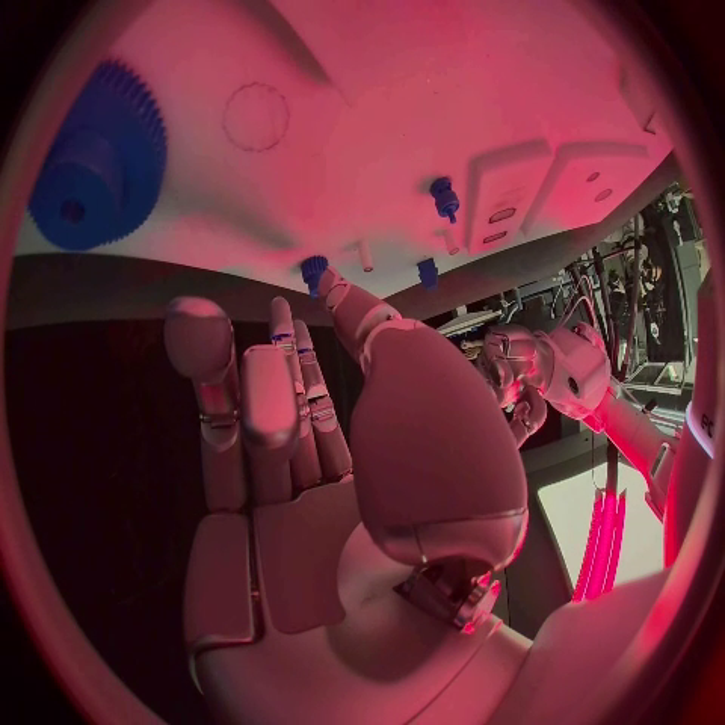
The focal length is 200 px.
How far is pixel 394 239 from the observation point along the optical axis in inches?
5.81

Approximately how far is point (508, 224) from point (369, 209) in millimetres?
126

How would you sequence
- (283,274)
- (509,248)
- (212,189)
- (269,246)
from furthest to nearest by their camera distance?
(509,248) → (283,274) → (269,246) → (212,189)

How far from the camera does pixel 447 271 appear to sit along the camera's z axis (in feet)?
0.809

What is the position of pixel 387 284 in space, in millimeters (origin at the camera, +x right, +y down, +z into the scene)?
(37, -75, 239)

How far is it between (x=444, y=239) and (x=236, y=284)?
173mm

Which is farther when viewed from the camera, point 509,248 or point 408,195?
point 509,248

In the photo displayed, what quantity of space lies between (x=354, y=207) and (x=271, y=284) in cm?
9.5

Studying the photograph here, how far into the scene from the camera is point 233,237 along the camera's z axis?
0.092 metres

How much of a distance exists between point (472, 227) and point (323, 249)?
0.119 m

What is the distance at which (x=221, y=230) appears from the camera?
0.082 m

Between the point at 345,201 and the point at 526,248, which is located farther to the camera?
the point at 526,248

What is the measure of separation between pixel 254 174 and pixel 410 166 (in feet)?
0.241

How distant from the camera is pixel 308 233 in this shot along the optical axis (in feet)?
0.374

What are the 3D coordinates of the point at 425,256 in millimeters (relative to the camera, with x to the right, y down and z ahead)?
(69, -86, 188)

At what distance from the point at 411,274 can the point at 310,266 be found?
0.132 metres

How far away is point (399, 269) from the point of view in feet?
0.674

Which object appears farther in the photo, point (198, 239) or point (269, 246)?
point (269, 246)

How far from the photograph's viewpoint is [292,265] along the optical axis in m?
0.140

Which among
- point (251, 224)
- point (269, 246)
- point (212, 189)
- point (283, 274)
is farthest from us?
point (283, 274)

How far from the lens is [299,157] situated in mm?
65

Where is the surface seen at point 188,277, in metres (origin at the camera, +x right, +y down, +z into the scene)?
(-0.111, -0.045, 0.102)

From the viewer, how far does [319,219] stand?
105mm
